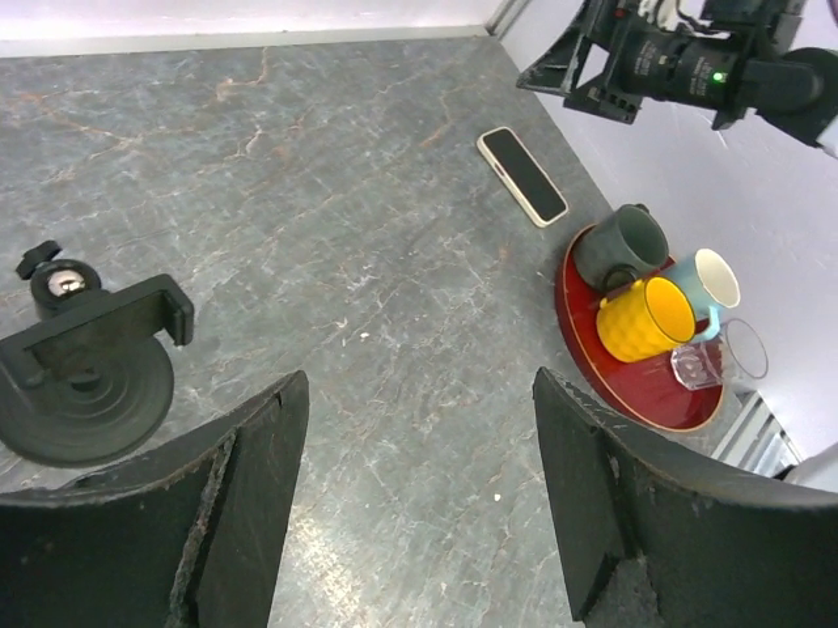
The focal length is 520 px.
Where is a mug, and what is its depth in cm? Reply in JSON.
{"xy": [644, 319], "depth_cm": 59.1}
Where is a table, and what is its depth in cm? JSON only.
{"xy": [327, 170], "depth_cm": 55.3}
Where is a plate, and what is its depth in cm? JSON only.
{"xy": [608, 381], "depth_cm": 63.2}
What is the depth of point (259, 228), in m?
0.49
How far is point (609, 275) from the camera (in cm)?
64.3
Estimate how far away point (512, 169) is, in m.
0.70
